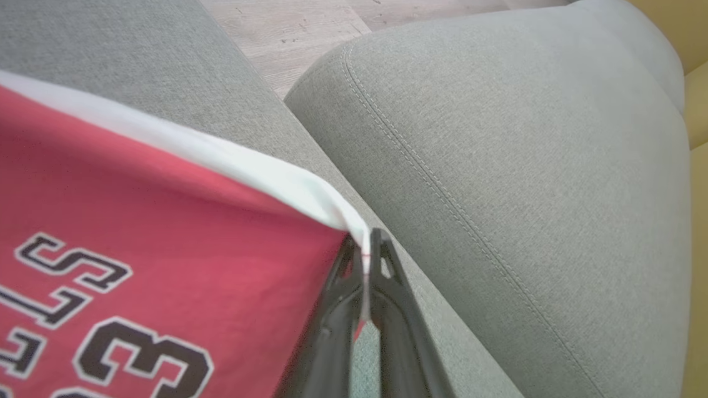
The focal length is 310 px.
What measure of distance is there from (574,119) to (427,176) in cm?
26.3

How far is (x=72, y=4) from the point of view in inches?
6.45

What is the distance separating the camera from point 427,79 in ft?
1.070

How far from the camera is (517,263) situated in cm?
28.2

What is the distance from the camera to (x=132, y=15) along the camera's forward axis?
184 millimetres

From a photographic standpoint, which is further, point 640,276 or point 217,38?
point 640,276

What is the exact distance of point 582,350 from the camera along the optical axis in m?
0.273

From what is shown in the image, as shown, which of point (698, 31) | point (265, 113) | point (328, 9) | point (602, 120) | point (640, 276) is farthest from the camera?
point (698, 31)

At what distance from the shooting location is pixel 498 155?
311mm

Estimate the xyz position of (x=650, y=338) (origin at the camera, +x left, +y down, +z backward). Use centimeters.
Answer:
(-31.6, 14.9, -30.1)

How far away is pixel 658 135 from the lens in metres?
0.583

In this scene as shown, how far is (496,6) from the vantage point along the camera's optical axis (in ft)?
5.241

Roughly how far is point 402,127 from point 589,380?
0.987ft

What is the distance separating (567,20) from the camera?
670 mm

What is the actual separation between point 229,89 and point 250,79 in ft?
0.087

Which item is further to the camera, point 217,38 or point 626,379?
point 626,379

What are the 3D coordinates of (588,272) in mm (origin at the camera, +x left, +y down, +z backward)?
(-233, 72, -292)

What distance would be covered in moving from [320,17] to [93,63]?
867mm

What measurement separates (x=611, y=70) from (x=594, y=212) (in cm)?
47.0

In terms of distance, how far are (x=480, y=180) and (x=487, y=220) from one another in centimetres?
4.0

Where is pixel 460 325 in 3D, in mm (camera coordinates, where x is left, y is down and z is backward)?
(-73, 87, -206)

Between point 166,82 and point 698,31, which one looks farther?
point 698,31

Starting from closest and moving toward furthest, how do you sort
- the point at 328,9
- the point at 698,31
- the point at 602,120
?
the point at 602,120 → the point at 328,9 → the point at 698,31
